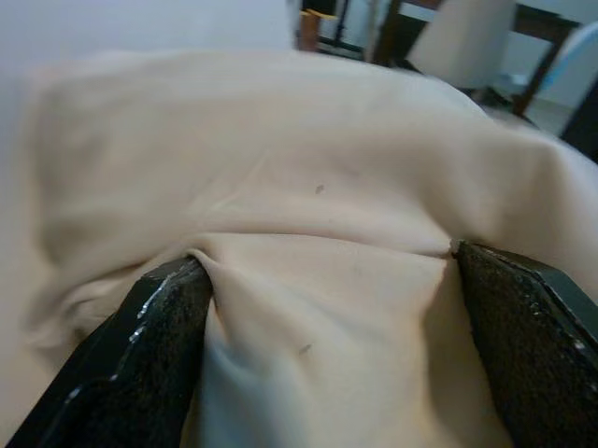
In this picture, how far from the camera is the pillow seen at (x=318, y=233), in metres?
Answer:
Estimated at 0.10 metres.
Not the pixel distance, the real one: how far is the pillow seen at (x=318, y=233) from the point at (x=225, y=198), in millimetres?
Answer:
Around 31 millimetres, point to point.
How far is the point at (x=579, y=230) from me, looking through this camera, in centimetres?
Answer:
The camera is 10 centimetres from the point at (x=579, y=230).
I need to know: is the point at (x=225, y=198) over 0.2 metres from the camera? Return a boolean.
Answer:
False
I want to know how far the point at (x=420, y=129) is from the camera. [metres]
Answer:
The point at (x=420, y=129) sits about 0.12 metres away.
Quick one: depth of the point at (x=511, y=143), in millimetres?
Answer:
The camera is 105 millimetres from the point at (x=511, y=143).
